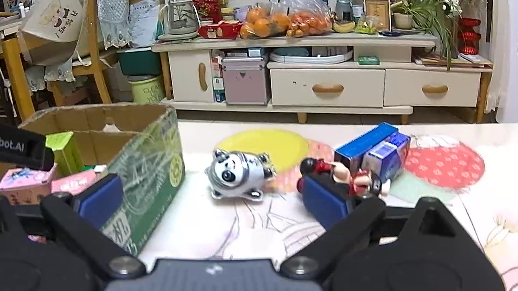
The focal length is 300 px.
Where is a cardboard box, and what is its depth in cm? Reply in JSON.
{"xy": [145, 144], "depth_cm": 27.8}
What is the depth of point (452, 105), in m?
1.123
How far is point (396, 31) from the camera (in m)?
1.209
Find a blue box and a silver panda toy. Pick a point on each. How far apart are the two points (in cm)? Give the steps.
Blue box: pixel (386, 160), depth: about 28.1 cm
Silver panda toy: pixel (236, 174), depth: about 31.9 cm
Gap across the image: about 16.2 cm
Depth gap = 31.9 - 28.1 = 3.8 cm
Total distance = sqrt(gap across the image^2 + depth gap^2) = sqrt(16.2^2 + 3.8^2) = 16.6 cm
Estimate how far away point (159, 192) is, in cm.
30.7
